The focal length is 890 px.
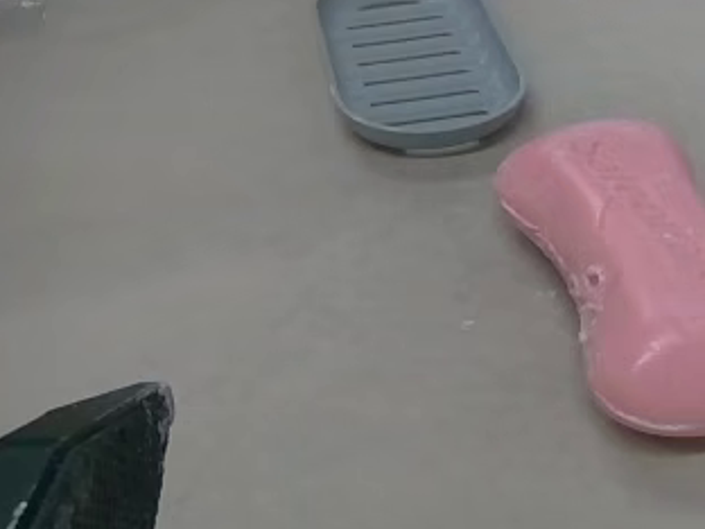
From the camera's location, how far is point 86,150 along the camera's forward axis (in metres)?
0.26

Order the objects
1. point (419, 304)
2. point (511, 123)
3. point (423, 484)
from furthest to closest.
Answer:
point (511, 123), point (419, 304), point (423, 484)

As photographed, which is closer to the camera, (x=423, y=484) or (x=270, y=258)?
(x=423, y=484)

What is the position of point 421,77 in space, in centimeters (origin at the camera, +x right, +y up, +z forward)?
(2.0, 5.5, 26.4)

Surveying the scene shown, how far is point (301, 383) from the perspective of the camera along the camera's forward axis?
0.602ft

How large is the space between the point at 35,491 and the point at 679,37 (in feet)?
0.82

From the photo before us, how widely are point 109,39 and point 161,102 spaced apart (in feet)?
0.15

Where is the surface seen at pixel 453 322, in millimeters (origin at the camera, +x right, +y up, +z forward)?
(22, -13, 192)

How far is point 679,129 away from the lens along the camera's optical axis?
9.22 inches

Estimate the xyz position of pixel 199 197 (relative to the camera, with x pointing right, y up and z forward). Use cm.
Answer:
(-3.9, 1.7, 23.4)

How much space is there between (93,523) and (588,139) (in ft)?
0.50

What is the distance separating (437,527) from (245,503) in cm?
3.6

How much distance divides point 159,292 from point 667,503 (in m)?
0.12

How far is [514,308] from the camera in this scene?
0.632 ft

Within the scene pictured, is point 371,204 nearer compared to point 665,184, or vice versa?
point 665,184

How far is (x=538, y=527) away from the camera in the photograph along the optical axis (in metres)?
0.15

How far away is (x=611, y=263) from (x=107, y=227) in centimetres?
12.6

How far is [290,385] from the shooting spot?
184 millimetres

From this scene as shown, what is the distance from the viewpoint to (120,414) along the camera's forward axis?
8.8cm

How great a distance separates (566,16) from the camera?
0.28 meters

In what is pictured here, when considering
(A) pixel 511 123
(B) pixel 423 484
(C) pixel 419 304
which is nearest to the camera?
(B) pixel 423 484

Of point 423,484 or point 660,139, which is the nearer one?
point 423,484

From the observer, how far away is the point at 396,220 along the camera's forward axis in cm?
21.9
